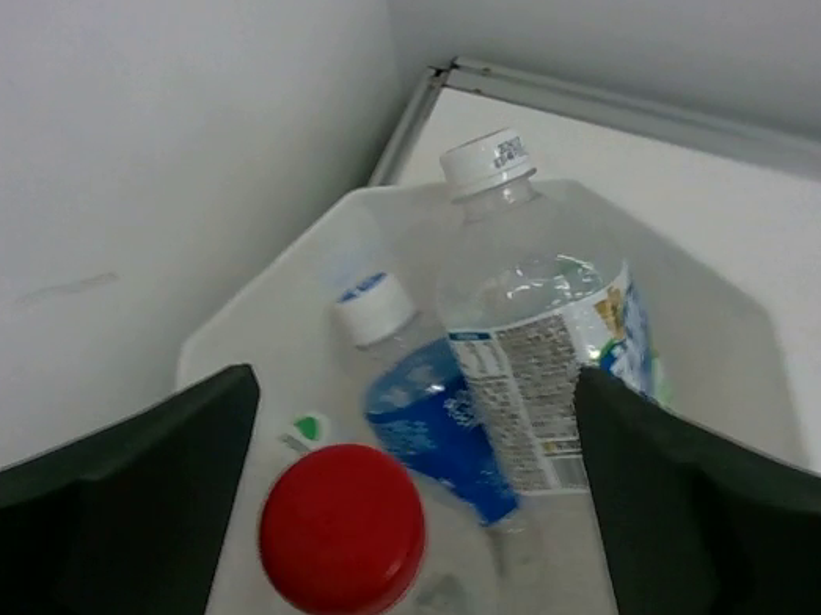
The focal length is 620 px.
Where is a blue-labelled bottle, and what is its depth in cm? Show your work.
Pixel: (419, 411)
Endpoints: (362, 281), (458, 496)
Apparent size = √((458 - 362)² + (496 - 281)²) = 235 px
True size ≈ 10.0 cm
Depth = focal length · true size / apparent size = 620 · 10.0 / 235 = 26.4 cm
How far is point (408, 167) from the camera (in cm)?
59.4
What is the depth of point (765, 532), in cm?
6.4
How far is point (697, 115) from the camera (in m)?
0.608
